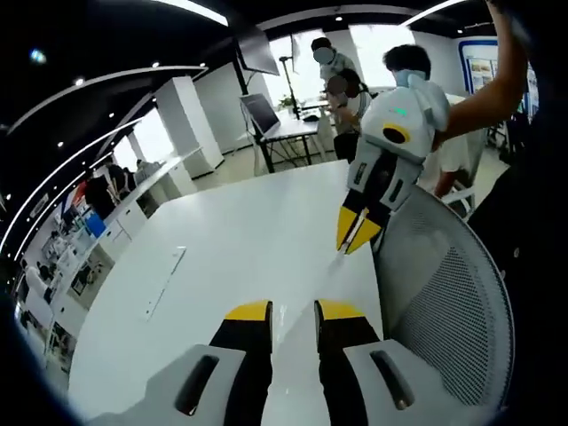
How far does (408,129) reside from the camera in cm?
12.6

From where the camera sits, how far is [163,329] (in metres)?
0.336

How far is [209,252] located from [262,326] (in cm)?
51.8

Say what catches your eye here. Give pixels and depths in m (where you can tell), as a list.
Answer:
- desk (288, 133): 0.821 m
- resealable bag (355, 230)

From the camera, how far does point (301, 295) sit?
1.133 feet

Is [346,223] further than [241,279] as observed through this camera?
No

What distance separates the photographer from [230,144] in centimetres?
474.5

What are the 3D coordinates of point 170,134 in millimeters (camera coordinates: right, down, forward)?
(-2968, -1984, 3736)

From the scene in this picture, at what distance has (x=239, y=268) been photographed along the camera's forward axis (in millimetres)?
452

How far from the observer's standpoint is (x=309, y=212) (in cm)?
54.5

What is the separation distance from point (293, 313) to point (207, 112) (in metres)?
5.415

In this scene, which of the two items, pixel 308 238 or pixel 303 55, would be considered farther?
pixel 303 55

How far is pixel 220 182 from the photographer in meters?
3.403

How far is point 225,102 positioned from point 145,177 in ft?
8.991

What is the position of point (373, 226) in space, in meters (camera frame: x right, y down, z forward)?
(0.093, 0.015, 0.192)

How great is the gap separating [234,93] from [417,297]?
518.2cm

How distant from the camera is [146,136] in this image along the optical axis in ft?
13.293
